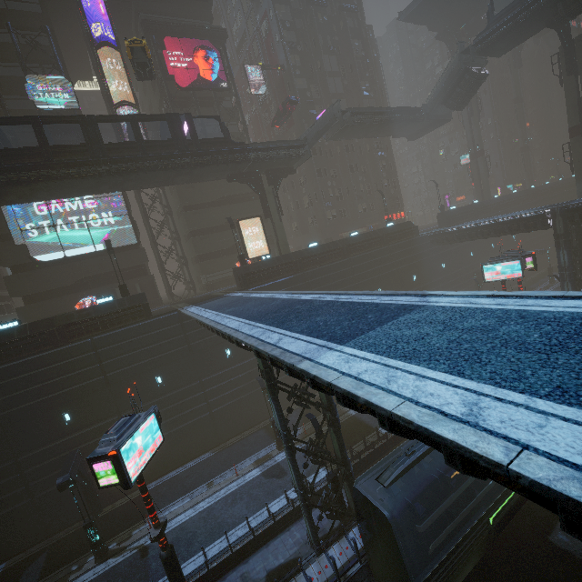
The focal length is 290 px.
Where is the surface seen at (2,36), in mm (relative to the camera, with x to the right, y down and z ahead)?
(-27084, -23842, 27297)

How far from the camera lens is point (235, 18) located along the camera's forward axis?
46.0m

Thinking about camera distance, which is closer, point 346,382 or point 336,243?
point 346,382

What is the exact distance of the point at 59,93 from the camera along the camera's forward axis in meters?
26.9

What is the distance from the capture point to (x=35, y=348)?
1961cm

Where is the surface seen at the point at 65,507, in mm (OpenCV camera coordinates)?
(-15445, 14883, 19969)

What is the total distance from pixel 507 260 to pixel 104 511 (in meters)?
34.8

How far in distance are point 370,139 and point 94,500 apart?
52623mm

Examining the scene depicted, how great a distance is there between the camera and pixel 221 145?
25.4 metres

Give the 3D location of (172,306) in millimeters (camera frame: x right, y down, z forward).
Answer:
(-11177, 1413, 27406)

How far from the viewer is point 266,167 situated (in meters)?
30.3

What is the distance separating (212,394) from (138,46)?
91.0 ft

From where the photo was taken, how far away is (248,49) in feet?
149

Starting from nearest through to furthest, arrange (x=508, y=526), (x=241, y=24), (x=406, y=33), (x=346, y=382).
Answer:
1. (x=346, y=382)
2. (x=508, y=526)
3. (x=241, y=24)
4. (x=406, y=33)

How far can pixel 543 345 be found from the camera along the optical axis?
4.08 metres

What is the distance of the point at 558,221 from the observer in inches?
1024

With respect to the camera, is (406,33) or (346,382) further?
(406,33)

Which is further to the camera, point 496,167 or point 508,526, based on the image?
point 496,167

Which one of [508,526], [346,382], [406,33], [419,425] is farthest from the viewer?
[406,33]

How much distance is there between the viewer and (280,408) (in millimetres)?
12664

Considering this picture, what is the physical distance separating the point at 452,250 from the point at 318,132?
2342cm

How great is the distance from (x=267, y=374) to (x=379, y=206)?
138 ft

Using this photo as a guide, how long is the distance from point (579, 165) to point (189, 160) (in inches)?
1556
